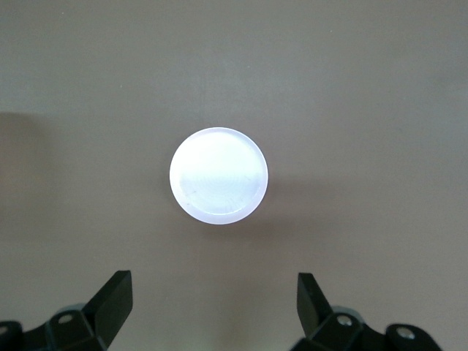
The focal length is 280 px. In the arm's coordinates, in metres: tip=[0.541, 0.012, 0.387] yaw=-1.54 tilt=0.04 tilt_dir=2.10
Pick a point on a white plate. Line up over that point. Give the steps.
White plate: at (218, 173)
Going straight down, the gripper lands at: (234, 181)
Offset right in the picture ≈ -0.031 m
Offset up in the picture ≈ 0.016 m
Picture right, in the arm's axes = (cos(yaw), sin(yaw)) = (cos(-1.54), sin(-1.54)) = (0.031, -1.000)
Picture up, in the arm's axes = (-sin(yaw), cos(yaw)) = (1.000, 0.031)
Move = offset right × picture right + offset up × picture up = -0.031 × (0.031, -1.000) + 0.016 × (1.000, 0.031) = (0.015, 0.031) m
Target = tip + move = (0.541, 0.012) + (0.015, 0.031) = (0.556, 0.043) m
Distance to move = √(0.015² + 0.031²) = 0.034 m
Already lined up (within 0.02 m)? 0.034 ≥ 0.02, so no
